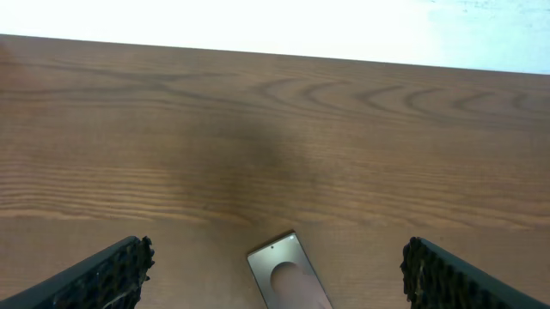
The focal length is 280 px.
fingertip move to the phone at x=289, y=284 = Right: 1 inch, down: 9 inches and forward: 7 inches
